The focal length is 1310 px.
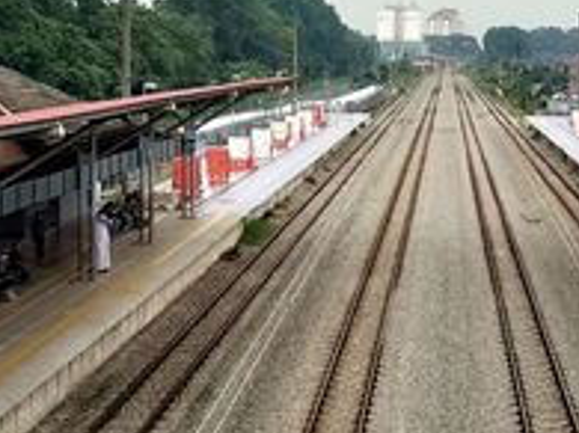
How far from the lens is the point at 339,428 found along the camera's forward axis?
16.7 metres

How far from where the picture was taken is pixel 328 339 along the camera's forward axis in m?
21.9

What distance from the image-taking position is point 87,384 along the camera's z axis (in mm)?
19207

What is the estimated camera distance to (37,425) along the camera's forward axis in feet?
55.9

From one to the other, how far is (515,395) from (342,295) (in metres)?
8.20

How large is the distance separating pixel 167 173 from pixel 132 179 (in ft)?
18.1

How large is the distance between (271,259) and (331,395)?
12.3m

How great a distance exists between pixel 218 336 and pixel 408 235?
12.7 metres

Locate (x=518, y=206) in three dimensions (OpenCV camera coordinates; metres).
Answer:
(7.23, -0.32, 41.18)

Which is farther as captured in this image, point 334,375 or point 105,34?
point 105,34

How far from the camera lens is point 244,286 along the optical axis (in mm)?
26969

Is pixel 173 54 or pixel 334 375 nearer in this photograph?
pixel 334 375

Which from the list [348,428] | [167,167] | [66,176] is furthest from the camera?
[167,167]

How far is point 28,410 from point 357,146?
51.1 m

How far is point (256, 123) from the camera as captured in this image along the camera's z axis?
184 feet

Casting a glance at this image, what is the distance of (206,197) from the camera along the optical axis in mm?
39904

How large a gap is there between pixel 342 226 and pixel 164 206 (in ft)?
17.8

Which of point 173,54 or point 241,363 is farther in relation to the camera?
point 173,54

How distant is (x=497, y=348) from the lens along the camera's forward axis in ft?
69.1

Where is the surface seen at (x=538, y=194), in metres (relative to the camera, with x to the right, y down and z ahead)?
(8.62, -0.76, 44.92)

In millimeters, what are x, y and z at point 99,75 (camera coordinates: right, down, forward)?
(-9109, -6808, 63942)

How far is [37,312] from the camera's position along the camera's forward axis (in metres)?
22.4

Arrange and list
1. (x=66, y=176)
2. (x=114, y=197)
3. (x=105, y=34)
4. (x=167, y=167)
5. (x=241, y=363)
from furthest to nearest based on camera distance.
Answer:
1. (x=105, y=34)
2. (x=167, y=167)
3. (x=114, y=197)
4. (x=66, y=176)
5. (x=241, y=363)
